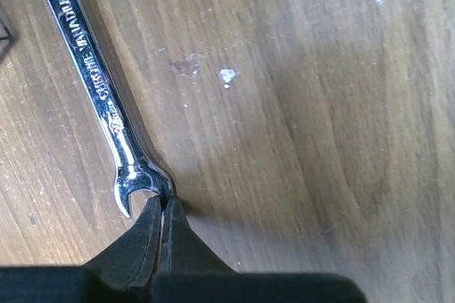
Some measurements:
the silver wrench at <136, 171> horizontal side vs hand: left
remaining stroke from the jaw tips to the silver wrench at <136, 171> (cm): 1
